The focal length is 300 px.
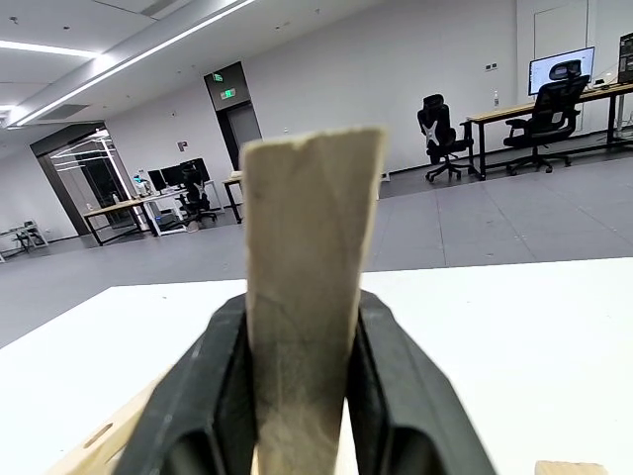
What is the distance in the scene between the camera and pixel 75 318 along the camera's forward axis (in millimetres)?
591

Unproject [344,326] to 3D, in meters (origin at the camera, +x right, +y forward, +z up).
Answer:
(0.007, 0.065, -0.014)

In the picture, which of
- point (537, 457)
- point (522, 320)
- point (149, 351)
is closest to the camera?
point (537, 457)

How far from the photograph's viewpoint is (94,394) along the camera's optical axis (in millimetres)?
367

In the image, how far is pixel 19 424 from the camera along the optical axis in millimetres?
355

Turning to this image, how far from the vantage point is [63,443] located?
30.6cm

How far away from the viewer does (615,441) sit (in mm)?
182

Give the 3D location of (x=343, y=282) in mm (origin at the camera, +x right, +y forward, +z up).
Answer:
(6, 62, -5)

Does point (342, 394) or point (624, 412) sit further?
point (624, 412)

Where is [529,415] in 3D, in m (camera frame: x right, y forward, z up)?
(0.156, 0.215, -0.111)

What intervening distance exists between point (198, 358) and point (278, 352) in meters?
0.017

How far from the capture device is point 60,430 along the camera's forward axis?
12.81 inches

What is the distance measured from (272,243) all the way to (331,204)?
0.047 feet

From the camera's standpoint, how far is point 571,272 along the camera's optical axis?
0.330 metres

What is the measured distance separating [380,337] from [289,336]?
0.020m

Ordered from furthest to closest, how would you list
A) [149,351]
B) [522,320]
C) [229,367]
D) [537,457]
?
[149,351], [522,320], [537,457], [229,367]

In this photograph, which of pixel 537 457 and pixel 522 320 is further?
pixel 522 320

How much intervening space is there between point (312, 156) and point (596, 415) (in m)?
0.270

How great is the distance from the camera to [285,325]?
0.065 m

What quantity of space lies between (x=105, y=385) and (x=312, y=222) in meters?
0.444

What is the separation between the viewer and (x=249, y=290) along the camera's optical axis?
0.211 feet

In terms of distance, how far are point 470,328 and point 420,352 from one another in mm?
280

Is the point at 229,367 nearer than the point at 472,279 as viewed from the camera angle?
Yes
